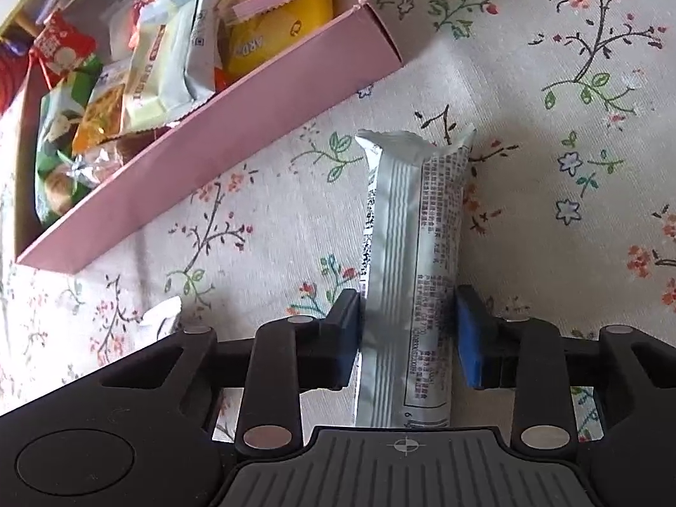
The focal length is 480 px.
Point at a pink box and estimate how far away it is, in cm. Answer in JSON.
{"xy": [292, 88], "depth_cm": 18.6}
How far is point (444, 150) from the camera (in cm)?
13.7
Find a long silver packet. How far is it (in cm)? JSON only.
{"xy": [415, 180], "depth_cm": 13.4}
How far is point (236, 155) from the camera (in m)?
0.21
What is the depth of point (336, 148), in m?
0.20
